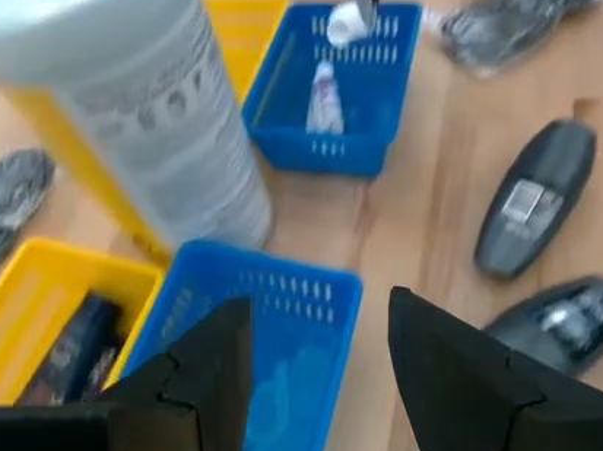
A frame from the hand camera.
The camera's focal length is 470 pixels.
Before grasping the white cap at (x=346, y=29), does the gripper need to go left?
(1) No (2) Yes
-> 1
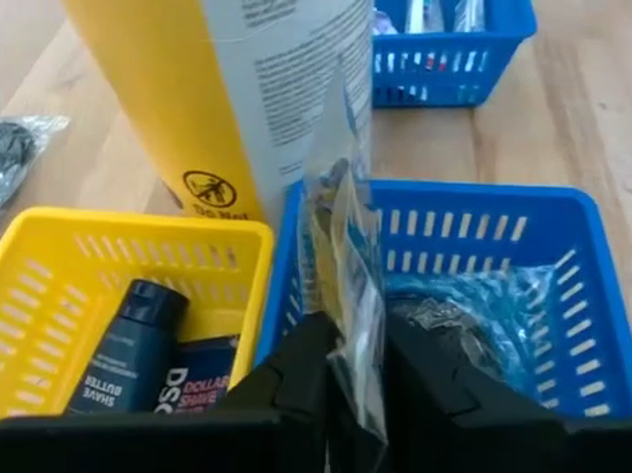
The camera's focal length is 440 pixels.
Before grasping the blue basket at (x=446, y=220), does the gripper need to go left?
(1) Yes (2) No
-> 2
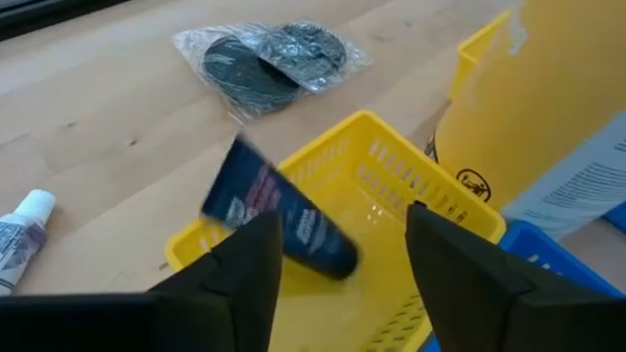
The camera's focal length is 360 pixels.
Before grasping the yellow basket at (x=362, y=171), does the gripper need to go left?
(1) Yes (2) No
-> 2
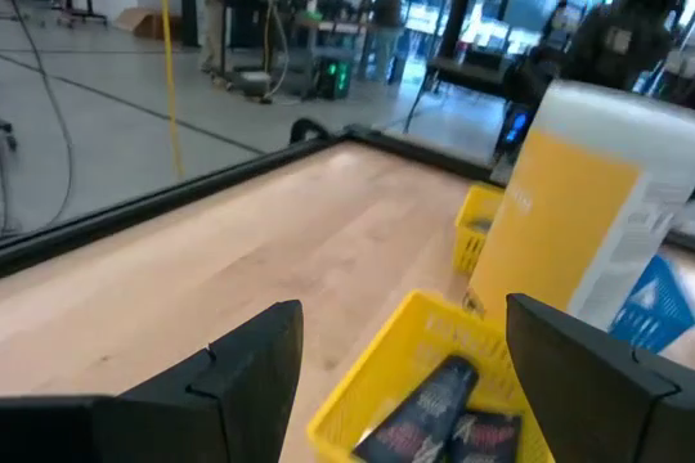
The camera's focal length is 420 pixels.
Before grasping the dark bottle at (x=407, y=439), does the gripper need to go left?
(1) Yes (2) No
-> 2
